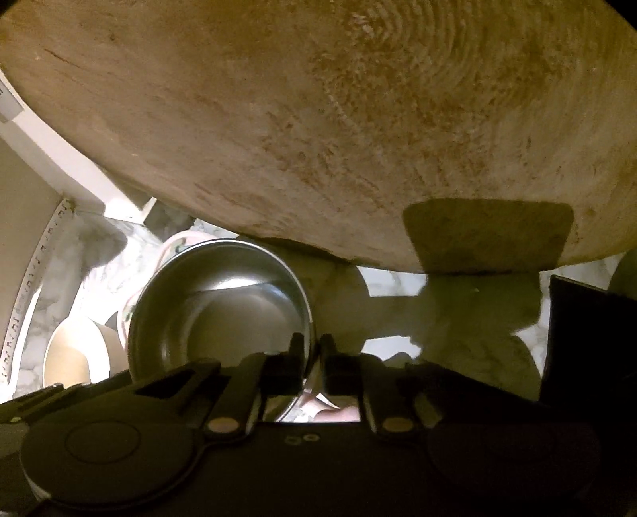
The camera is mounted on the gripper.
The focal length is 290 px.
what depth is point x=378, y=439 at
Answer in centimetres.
5.3
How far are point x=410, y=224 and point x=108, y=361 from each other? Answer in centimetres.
23.0
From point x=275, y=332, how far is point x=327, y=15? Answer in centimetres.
16.2
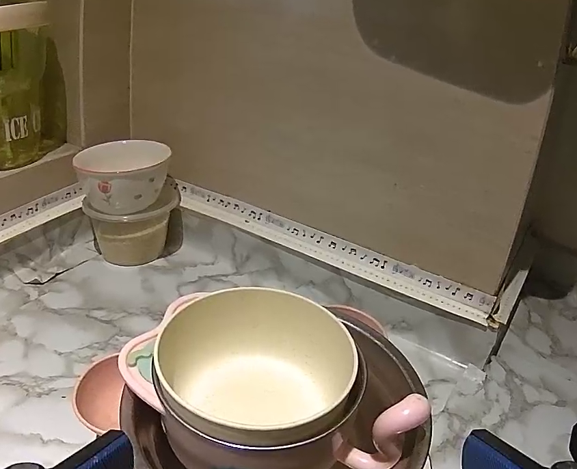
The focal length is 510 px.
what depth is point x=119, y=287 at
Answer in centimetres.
55.0
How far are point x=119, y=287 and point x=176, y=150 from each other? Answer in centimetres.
18.7
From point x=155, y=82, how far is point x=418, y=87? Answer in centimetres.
33.2
